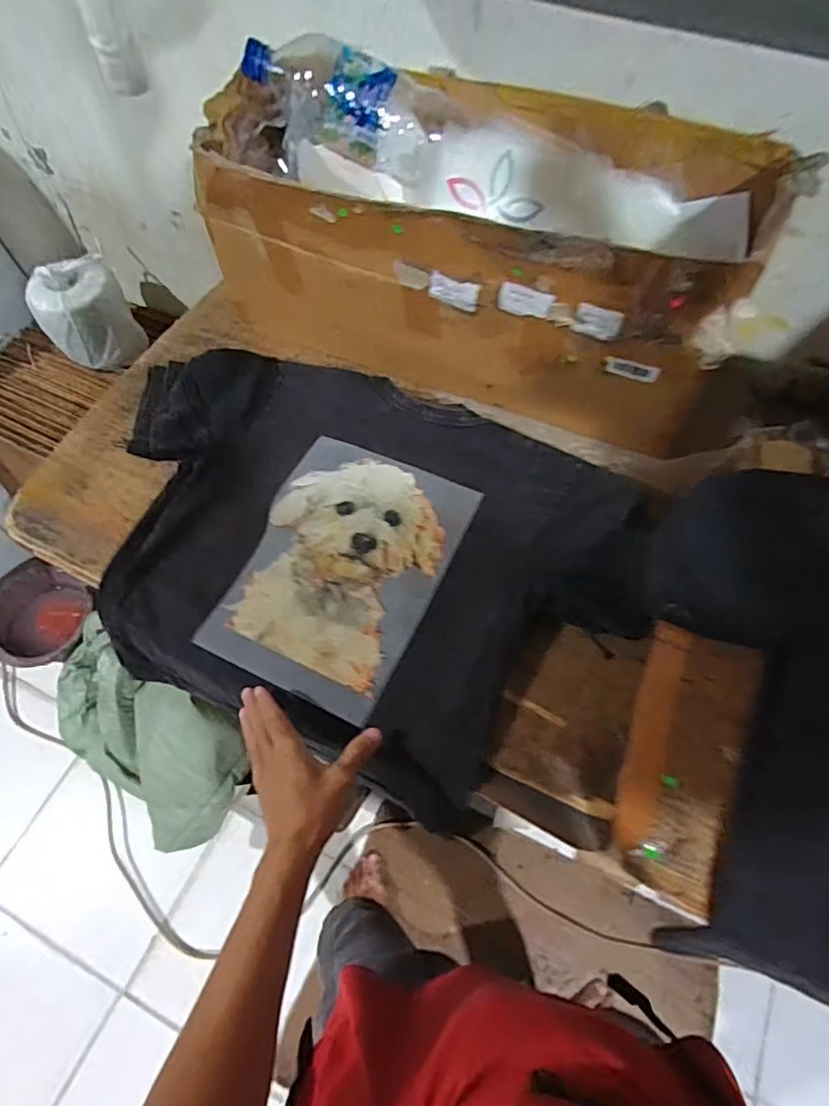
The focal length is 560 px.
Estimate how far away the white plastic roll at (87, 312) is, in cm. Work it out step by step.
Edge pixels: (55, 262), (114, 371)
Physical size: about 24.5 cm
Size in pixels = sqrt((114 - 55)^2 + (371 - 262)^2) = 124 px
Depth = focal length * physical size / size in pixels = 560 * 24.5 / 124 = 110.6 cm
